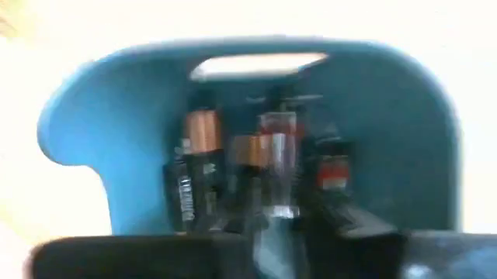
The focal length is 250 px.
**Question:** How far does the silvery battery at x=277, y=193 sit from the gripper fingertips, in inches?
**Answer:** 0.3 in.

